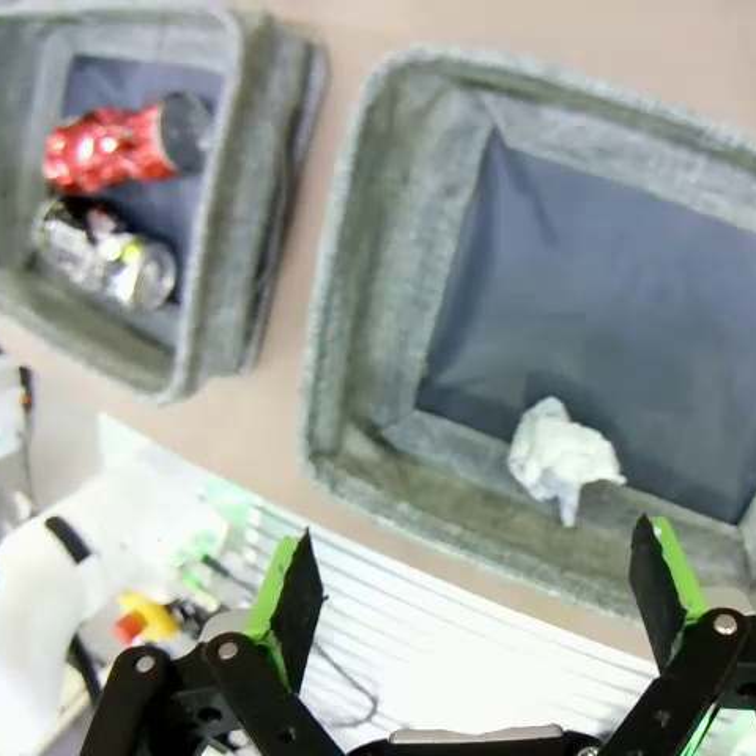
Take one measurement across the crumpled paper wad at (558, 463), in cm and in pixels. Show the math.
Real span ~ 4.9 cm
Endpoints: (529, 493), (593, 429)
Span in pixels = sqrt((593 - 529)**2 + (493 - 429)**2) = 91 px
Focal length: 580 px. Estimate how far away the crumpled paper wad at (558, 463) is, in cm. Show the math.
Distance = focal length * real span / span in pixels = 580 * 4.9 / 91 = 31.2 cm
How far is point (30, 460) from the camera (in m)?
1.957
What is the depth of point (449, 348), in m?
0.320
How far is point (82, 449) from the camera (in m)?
1.775
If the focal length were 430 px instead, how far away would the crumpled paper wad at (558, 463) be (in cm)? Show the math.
Distance = focal length * real span / span in pixels = 430 * 4.9 / 91 = 23.2 cm
